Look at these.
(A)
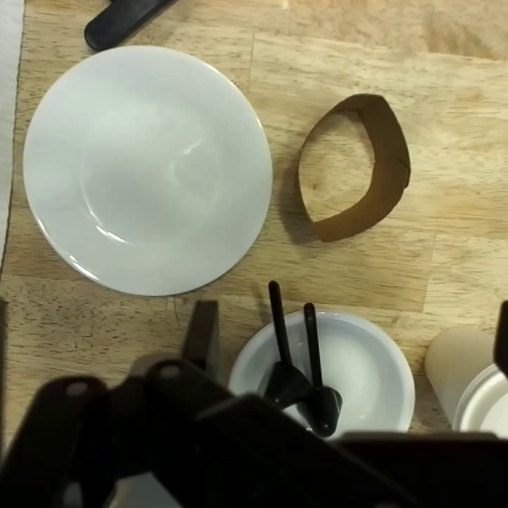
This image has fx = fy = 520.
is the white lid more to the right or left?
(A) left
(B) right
(B)
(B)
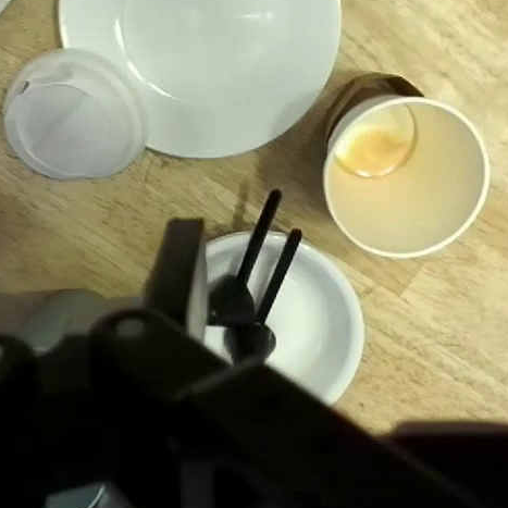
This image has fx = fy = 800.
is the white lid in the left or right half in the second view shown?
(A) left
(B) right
(A)
